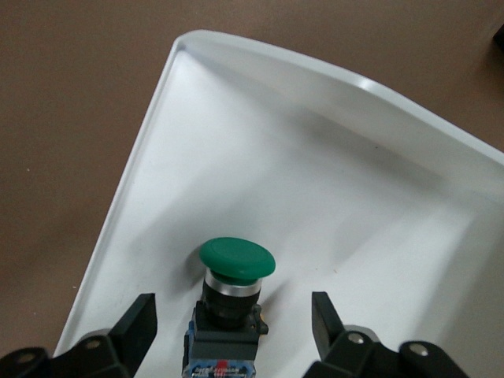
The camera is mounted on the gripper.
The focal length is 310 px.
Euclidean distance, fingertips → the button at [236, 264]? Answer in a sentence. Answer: The gap between the jaw tips and the button at [236, 264] is about 3.2 cm.
